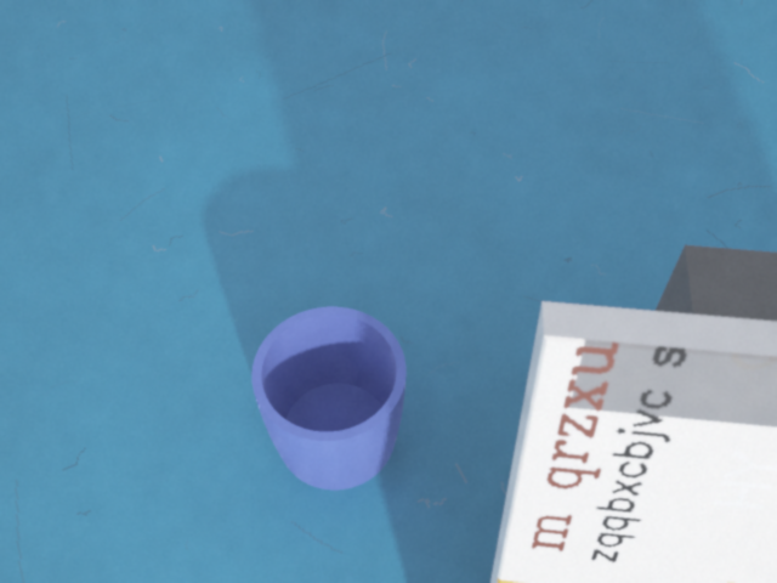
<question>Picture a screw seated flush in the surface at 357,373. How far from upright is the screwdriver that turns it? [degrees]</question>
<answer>84 deg</answer>
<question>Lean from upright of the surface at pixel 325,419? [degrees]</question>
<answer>90 deg</answer>
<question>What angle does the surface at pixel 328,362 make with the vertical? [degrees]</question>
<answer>5 deg</answer>
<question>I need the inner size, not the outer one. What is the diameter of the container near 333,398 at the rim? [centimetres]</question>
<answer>4.1 cm</answer>
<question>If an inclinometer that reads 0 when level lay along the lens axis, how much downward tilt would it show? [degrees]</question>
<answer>55 deg</answer>
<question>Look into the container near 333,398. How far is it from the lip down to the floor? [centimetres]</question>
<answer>4.0 cm</answer>
